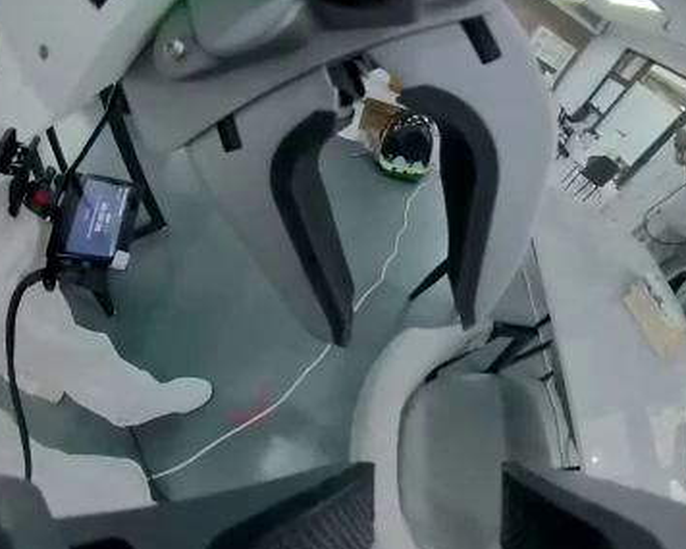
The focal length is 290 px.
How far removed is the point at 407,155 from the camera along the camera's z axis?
1.678 m

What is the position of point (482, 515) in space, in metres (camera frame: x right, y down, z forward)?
(0.241, 0.469, 0.401)

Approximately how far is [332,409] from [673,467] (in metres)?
0.954

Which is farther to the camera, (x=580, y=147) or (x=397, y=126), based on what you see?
(x=580, y=147)

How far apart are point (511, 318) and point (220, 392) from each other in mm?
1334

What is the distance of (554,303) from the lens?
1.335 feet

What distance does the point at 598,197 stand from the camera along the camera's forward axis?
2.899 meters

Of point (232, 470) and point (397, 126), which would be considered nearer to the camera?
point (232, 470)

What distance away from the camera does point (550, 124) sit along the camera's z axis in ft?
0.249

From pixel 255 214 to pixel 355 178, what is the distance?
1713 millimetres

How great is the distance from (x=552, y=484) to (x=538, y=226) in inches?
25.52

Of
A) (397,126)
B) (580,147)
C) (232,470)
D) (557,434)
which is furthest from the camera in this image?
(580,147)

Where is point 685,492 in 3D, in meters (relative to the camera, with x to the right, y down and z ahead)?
(0.569, 0.377, 0.182)

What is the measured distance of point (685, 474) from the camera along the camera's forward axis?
20.2 cm

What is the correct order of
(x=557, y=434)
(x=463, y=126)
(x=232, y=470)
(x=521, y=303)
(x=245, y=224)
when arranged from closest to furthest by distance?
(x=463, y=126) → (x=245, y=224) → (x=232, y=470) → (x=557, y=434) → (x=521, y=303)

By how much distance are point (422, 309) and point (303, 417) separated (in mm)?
671

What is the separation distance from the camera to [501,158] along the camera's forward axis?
8.6 centimetres

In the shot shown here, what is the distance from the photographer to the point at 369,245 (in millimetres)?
1421

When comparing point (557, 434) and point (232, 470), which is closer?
point (232, 470)

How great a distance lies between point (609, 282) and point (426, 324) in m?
0.786

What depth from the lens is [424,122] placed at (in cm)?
161.3

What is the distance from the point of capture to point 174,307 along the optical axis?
1099 mm

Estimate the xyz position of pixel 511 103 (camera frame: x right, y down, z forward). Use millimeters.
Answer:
(49, -57, 76)
